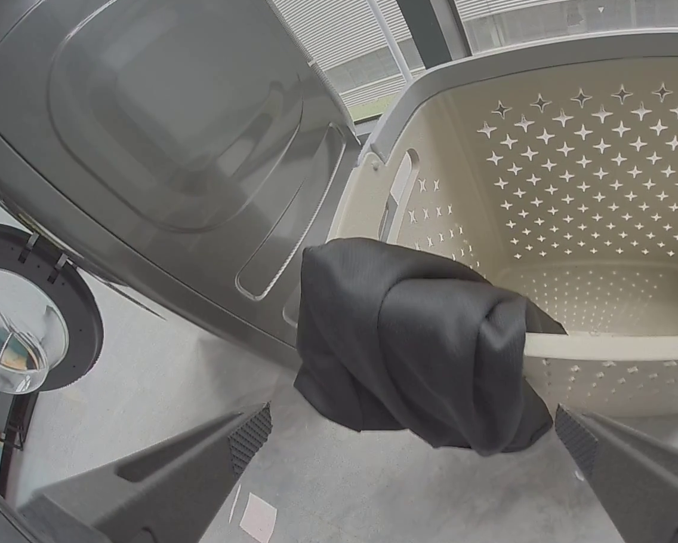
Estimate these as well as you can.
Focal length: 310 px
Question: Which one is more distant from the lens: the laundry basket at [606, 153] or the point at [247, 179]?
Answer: point at [247, 179]

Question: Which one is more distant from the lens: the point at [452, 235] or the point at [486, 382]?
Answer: point at [452, 235]

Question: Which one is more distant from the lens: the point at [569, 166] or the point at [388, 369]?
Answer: point at [569, 166]

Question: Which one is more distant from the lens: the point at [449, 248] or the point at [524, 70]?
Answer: point at [449, 248]

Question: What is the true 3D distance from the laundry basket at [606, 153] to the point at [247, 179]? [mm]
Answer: 405

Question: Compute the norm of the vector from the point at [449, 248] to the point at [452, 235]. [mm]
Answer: 19

